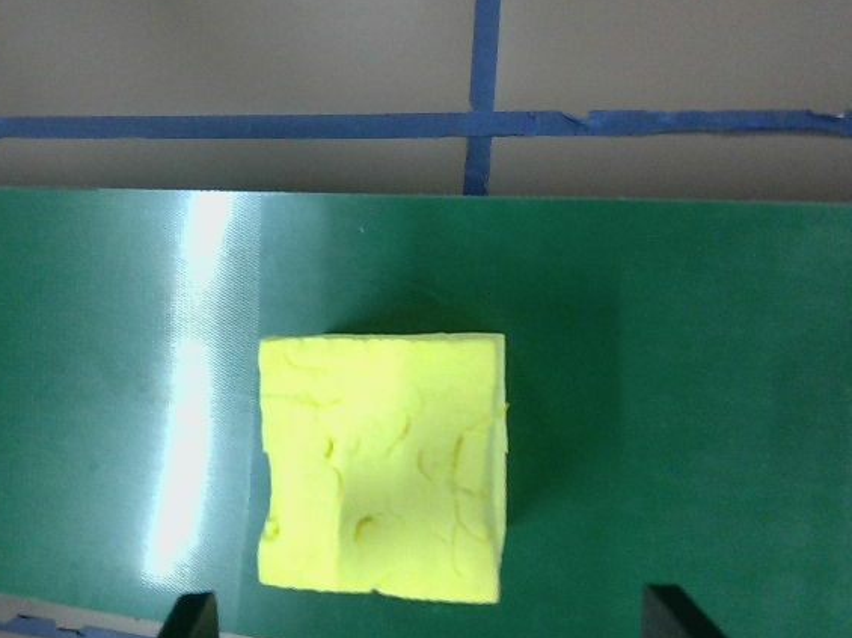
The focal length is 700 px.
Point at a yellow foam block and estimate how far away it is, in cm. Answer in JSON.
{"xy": [385, 427], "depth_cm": 17.9}
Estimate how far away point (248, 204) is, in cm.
23.0
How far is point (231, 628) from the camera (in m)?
0.236
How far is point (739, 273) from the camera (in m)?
0.200
